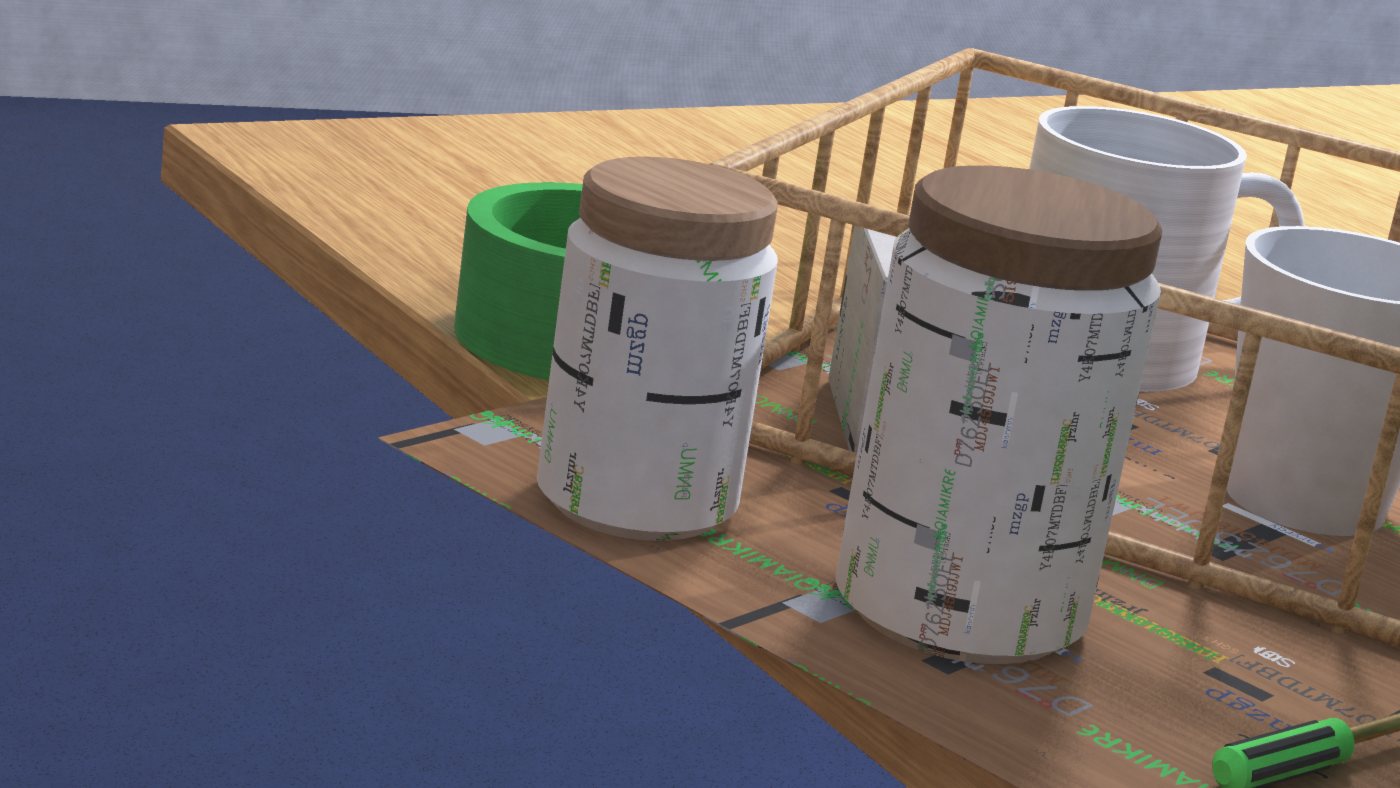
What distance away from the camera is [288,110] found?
4352 millimetres

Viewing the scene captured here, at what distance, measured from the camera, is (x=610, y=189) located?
2.576 ft

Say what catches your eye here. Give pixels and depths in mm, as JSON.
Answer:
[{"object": "cup", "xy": [1311, 393], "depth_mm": 877}]

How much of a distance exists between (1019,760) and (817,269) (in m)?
0.42

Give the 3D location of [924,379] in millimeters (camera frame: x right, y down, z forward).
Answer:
(65, -4, 739)

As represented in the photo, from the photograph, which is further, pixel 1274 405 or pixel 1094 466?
pixel 1274 405

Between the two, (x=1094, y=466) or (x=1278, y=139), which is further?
(x=1278, y=139)

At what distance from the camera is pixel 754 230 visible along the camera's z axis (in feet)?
2.58

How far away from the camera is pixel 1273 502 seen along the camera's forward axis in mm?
901

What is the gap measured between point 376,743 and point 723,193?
1.69 m

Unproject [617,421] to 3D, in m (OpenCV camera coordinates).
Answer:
(-0.026, 0.009, 0.795)

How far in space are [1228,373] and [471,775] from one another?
1442 millimetres

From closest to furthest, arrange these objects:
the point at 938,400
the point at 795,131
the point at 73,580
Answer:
the point at 938,400, the point at 795,131, the point at 73,580

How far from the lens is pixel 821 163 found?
97.2cm

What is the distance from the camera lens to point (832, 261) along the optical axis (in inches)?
34.07

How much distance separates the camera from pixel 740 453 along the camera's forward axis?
0.82 m

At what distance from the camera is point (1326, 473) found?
2.914ft

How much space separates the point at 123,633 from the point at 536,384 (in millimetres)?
1706
